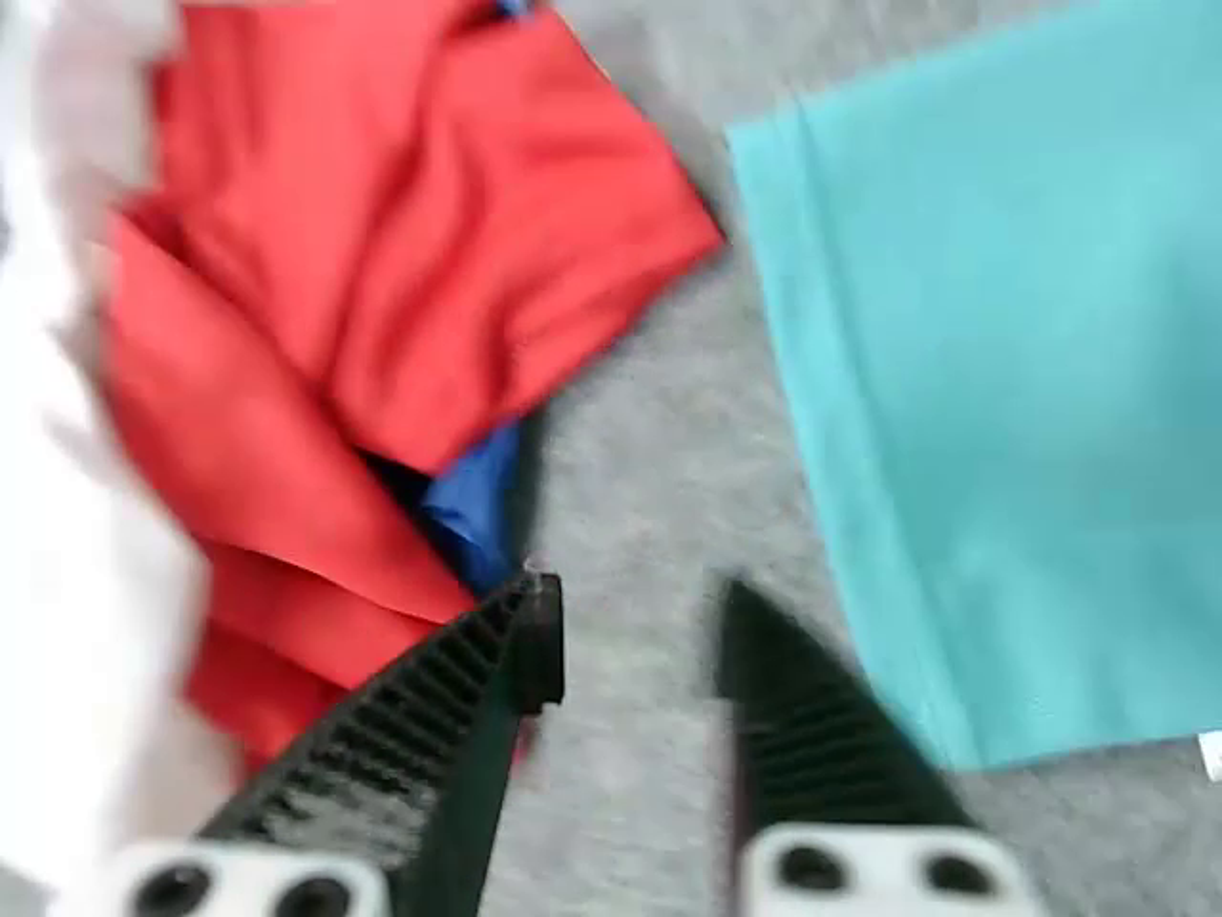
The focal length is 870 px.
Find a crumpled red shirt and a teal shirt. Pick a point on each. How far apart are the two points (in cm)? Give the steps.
Crumpled red shirt: pixel (384, 287), depth ≈ 22.0 cm
Teal shirt: pixel (1012, 365), depth ≈ 19.5 cm
Gap across the image ≈ 14.8 cm
Depth gap = 22.0 - 19.5 = 2.5 cm
Straight-line distance = √(gap across the image² + depth gap²) = √(14.8² + 2.5²) = 15.0 cm
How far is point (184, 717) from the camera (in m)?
0.213
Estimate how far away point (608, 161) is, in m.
0.215
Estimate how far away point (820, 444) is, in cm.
21.0
